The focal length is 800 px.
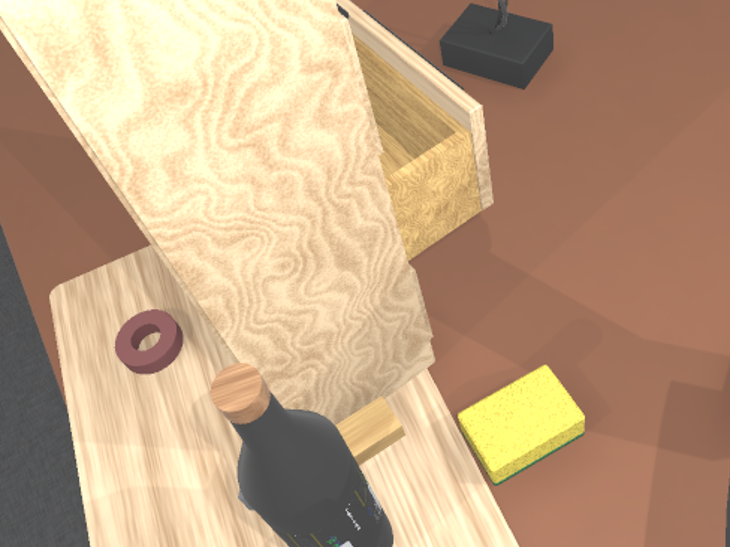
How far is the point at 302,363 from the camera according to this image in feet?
2.137

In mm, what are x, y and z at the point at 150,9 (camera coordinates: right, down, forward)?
(-102, -126, 379)

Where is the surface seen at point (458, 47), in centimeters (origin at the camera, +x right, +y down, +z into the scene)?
(11.6, -28.1, 97.2)

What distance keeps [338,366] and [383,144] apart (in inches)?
8.54

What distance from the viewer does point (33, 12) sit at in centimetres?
35.0

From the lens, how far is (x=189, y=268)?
508 millimetres

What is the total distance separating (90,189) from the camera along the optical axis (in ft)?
3.342

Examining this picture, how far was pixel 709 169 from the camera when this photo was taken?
2.770 ft

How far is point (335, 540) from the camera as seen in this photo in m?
0.583

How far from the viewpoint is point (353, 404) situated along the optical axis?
742 mm

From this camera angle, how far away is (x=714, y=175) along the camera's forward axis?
839 millimetres

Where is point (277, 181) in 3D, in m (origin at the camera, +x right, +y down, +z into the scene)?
(-0.055, -0.058, 0.502)

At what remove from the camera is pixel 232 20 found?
0.408m

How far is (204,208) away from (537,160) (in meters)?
0.518
